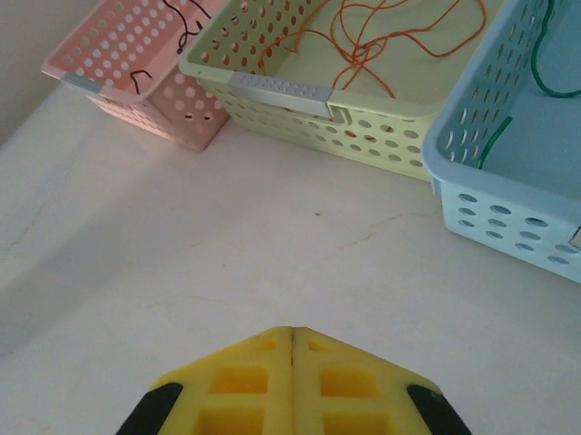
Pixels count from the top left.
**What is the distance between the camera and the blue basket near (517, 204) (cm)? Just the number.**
13.3

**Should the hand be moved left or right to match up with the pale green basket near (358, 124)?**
right

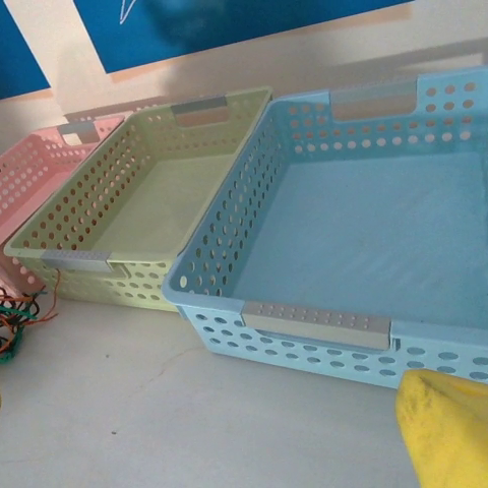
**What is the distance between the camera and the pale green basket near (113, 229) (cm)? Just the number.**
50.3

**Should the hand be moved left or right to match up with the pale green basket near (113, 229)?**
left

